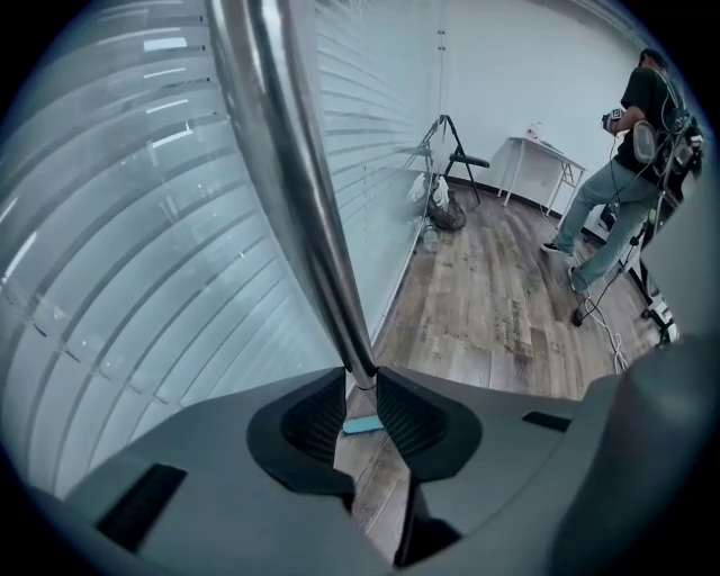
- In this picture, how far from the camera is the spot at pixel 447,332 in inches? Digits only.
= 22.1
- If I'm looking through this camera, how far away is the spot at pixel 506,323 in inches? Digits only.
= 21.9
- Estimate the real-world distance between the spot at pixel 494,380 and the spot at pixel 205,226. (in inches) Digits only.
= 28.4
- Tell me the distance from the viewpoint to the spot at pixel 494,380. (in inches) Digits only.
= 16.9
- From where this photo was taken, how far away is the spot at pixel 352,423 in inches? Digits only.
= 14.9
- what is distance of the spot at pixel 421,367 to the camera
(in inches) Digits only.
= 19.3
